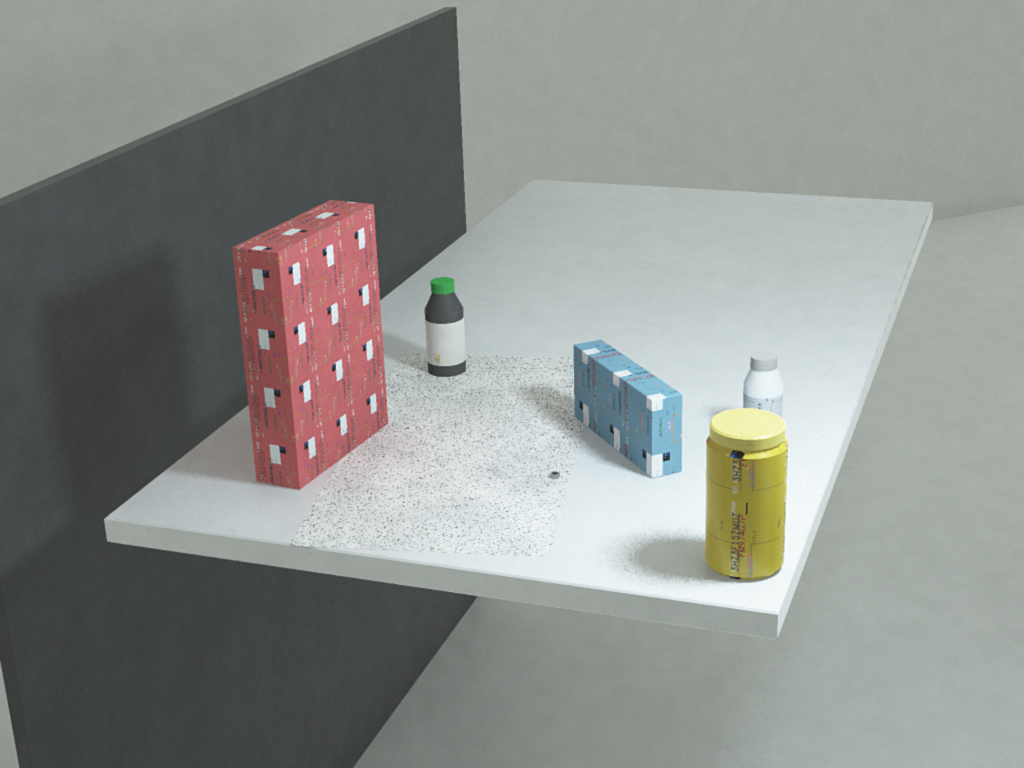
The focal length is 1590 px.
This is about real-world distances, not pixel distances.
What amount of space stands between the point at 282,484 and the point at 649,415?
1.330ft

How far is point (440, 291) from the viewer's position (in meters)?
1.987

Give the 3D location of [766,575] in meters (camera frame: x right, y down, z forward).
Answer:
(0.241, 0.181, 1.509)

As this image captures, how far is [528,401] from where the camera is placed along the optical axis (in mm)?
1936

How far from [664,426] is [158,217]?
71.1 cm

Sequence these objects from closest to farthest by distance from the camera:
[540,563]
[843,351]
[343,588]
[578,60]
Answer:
[540,563]
[843,351]
[343,588]
[578,60]

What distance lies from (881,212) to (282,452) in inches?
51.65

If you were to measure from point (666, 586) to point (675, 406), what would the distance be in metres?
0.261

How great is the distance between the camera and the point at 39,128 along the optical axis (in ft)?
13.991

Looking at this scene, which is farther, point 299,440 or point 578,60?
point 578,60

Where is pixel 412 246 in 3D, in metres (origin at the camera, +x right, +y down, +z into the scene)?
(-0.173, -0.239, 2.768)

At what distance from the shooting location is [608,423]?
1.801 m

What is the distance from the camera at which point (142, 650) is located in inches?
80.56

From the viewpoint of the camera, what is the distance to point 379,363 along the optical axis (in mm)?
1847

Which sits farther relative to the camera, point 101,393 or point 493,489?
point 101,393

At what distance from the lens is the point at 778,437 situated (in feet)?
4.804

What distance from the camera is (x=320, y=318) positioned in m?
1.716
